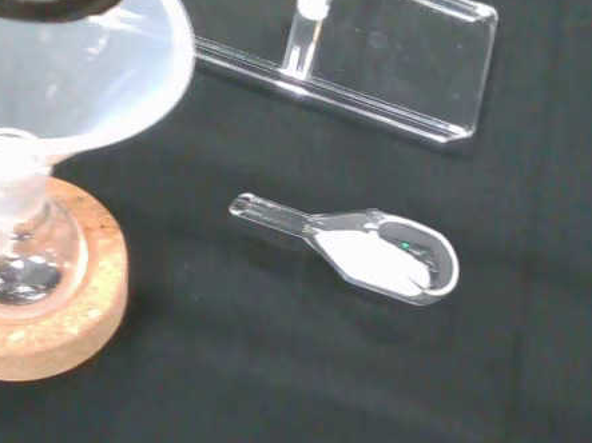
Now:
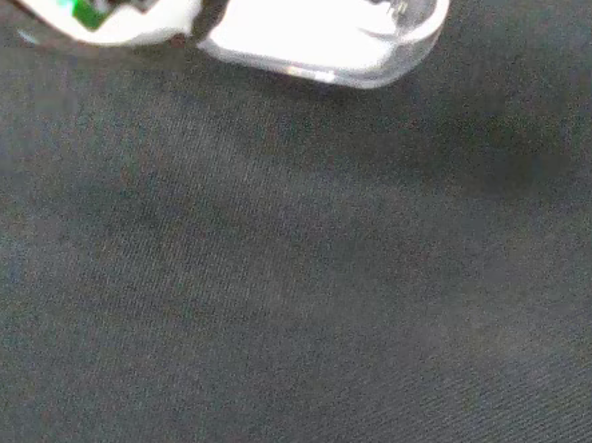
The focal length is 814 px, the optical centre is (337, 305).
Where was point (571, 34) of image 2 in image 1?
[503, 283]
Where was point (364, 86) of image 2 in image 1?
[413, 304]
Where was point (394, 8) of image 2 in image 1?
[431, 269]
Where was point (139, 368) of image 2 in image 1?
[314, 428]
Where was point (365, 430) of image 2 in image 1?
out of view
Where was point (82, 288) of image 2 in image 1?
[288, 389]
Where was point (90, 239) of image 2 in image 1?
[290, 365]
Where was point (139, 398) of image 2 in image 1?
[315, 442]
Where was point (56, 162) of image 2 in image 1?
[272, 325]
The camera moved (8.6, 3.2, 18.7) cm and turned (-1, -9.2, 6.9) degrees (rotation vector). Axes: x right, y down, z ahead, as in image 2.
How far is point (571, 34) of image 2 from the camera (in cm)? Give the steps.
In image 1: (503, 283)
Lens distortion: small
Corrected for the turn = (503, 283) rotated by (1, 9.2, -6.9) degrees = (640, 239)
Shift in y = 239 - 34 = 205 px
Pixels from centre = 239 - 305 = -66 px
Depth = (focal length * move down - pixels from centre * move ahead) / shift = (814 * 3.2 - (-66) * 18.7) / 205 = (2604.8 - (-1234.2)) / 205 = 3839 / 205 = 18.7 cm
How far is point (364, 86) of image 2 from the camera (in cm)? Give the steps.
In image 1: (413, 304)
Lens distortion: small
Corrected for the turn = (413, 304) rotated by (1, 9.2, -6.9) degrees = (546, 272)
Shift in y = 272 - 86 = 186 px
Pixels from centre = 272 - 305 = -33 px
Depth = (focal length * move down - pixels from centre * move ahead) / shift = (814 * 3.2 - (-33) * 18.7) / 186 = (2604.8 - (-617.1)) / 186 = 3221.9 / 186 = 17.3 cm
